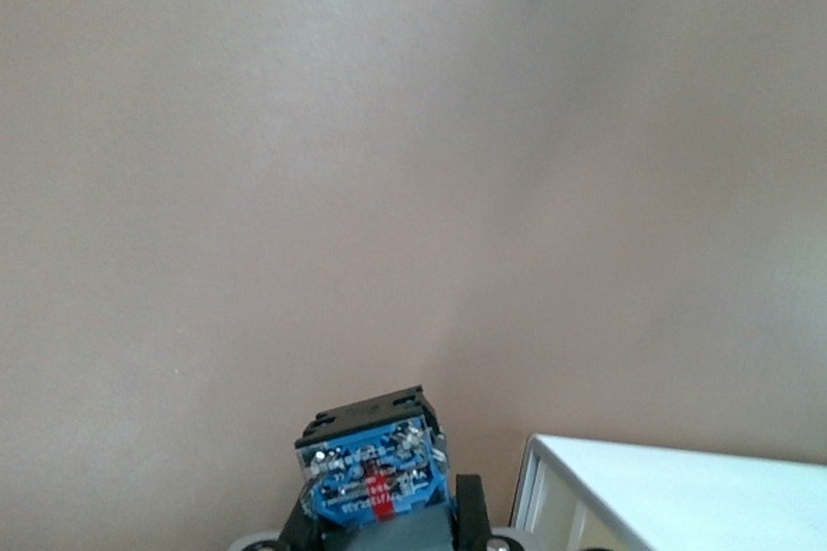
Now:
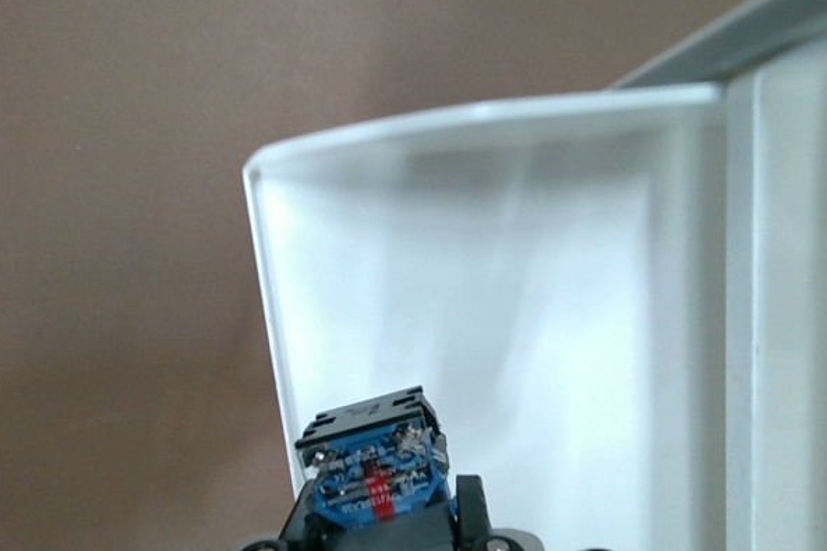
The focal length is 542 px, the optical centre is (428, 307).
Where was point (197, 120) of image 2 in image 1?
[283, 366]
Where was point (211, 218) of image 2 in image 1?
[272, 443]
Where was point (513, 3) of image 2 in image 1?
[560, 323]
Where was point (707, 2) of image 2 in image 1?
[704, 349]
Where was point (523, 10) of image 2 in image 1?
[566, 330]
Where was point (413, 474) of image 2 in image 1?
moved
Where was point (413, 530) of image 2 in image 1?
moved
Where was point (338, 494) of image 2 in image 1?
moved
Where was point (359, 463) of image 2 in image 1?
moved
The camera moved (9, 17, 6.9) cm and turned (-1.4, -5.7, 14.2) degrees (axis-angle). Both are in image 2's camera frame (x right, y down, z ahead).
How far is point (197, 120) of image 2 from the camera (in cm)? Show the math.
In image 1: (283, 366)
Lens distortion: small
Without the rotation = (283, 366) rotated by (1.4, 5.7, -14.2) degrees = (356, 378)
Disparity in y = 378 - 120 = 258 px
Pixels from centre = 378 - 307 = 71 px
Depth = (focal length * move down - pixels from centre * move ahead) / disparity = (542 * 17 - 71 * 6.9) / 258 = (9214 - 489.9) / 258 = 8724.1 / 258 = 33.8 cm
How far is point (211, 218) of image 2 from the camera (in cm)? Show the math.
In image 1: (272, 443)
Lens distortion: small
Without the rotation = (272, 443) rotated by (1.4, 5.7, -14.2) degrees = (364, 453)
Disparity in y = 453 - 218 = 235 px
Pixels from centre = 453 - 307 = 146 px
Depth = (focal length * move down - pixels from centre * move ahead) / disparity = (542 * 17 - 146 * 6.9) / 235 = (9214 - 1007.4) / 235 = 8206.6 / 235 = 34.9 cm
